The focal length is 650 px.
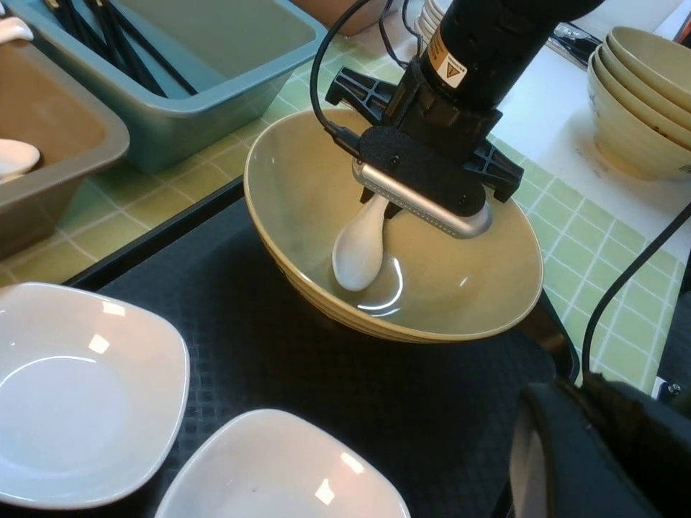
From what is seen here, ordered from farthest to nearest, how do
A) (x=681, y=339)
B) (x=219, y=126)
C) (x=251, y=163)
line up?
(x=681, y=339) → (x=219, y=126) → (x=251, y=163)

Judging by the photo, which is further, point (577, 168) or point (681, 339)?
point (681, 339)

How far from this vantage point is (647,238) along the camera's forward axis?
723mm

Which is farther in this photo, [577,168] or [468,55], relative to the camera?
[577,168]

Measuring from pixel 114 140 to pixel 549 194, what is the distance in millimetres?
483

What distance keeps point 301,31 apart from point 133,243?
264 millimetres

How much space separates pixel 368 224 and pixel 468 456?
6.84 inches

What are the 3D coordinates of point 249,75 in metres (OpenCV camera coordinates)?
(-0.073, -0.140, 0.494)

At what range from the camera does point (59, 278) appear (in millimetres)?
418

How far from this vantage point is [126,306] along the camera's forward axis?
0.38 m

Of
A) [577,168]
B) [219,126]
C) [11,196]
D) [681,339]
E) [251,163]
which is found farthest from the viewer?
[681,339]

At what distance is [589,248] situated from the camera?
66.8 centimetres

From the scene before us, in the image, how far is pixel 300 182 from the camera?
0.49 meters

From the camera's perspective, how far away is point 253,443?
1.168 feet

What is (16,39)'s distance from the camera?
426 mm

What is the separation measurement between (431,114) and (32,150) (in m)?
0.26

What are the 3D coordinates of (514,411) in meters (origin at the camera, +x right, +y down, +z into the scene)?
(0.122, 0.111, 0.474)

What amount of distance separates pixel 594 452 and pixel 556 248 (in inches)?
23.00

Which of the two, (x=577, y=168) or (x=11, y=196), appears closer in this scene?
(x=11, y=196)

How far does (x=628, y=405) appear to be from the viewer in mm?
104

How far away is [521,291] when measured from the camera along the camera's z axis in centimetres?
45.8

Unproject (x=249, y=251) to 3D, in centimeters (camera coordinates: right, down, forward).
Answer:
(-7.3, -0.6, 49.1)

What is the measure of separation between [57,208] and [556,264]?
442mm
